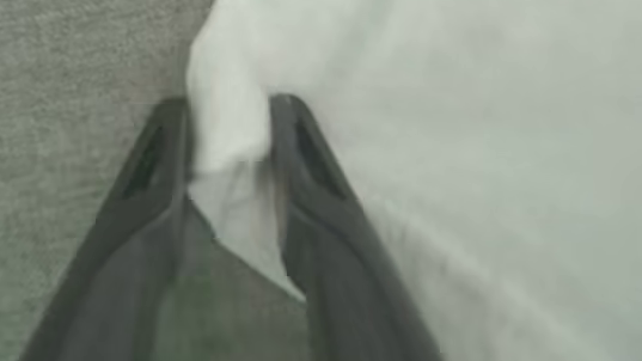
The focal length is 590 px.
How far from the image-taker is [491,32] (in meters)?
0.096

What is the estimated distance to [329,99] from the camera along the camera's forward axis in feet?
0.311

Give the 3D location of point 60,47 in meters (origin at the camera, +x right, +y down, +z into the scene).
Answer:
(-0.042, -0.021, 0.088)

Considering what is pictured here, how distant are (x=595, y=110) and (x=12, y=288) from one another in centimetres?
9.8

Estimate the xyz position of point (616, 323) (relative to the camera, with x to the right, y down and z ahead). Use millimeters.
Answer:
(44, 21, 102)

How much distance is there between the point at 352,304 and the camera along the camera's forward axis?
0.069m

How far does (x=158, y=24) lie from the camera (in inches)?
3.51

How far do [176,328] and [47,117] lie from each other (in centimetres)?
4.0

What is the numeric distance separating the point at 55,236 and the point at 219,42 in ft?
0.135

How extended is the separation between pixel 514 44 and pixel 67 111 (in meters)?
0.072

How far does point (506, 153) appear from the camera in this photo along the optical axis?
10.0 cm

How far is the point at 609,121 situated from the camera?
0.101m

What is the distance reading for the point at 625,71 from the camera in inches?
3.95

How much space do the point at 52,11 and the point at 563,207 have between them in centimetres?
8.7

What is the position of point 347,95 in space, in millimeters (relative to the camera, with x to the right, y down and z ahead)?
(4, -14, 95)

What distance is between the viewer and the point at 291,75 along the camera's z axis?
3.69 inches

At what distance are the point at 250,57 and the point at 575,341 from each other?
66mm

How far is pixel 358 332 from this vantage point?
6.7 centimetres
